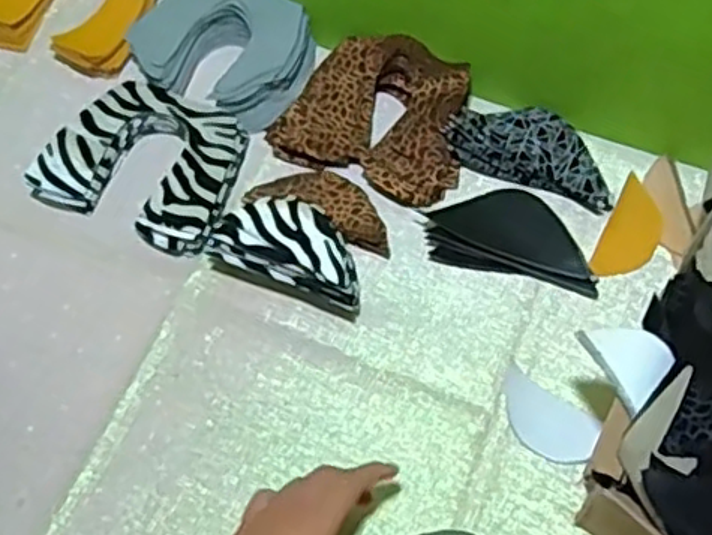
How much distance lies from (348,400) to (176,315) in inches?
6.02

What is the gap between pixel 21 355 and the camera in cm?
66.9

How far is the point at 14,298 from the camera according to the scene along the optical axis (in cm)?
69.2

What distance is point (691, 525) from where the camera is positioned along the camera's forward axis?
46.7 cm

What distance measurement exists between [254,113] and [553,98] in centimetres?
26.5

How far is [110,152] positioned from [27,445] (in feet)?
0.809

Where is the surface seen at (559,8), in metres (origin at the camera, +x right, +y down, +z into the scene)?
(0.163, -0.208, 0.666)

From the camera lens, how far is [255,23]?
0.773 m

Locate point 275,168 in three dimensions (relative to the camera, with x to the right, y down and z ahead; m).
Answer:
(-0.069, -0.085, 0.737)

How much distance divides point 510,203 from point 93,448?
37.1 centimetres

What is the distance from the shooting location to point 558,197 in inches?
28.99

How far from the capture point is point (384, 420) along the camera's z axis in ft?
2.076

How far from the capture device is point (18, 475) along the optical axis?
24.70 inches

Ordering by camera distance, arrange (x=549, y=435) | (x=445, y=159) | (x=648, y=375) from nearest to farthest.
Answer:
(x=648, y=375) → (x=549, y=435) → (x=445, y=159)

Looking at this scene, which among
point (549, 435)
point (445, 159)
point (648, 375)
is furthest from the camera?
point (445, 159)

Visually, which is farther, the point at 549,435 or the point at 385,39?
the point at 385,39

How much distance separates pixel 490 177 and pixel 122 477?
0.376 m

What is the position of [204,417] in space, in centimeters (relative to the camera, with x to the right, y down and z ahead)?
(-10.9, 10.9, 64.1)

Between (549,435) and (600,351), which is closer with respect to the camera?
(600,351)

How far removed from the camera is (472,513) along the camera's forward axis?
60.3 centimetres

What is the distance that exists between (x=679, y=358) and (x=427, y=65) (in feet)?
1.171

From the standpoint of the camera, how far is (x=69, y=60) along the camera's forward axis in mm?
792

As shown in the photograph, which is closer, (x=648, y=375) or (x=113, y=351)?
(x=648, y=375)
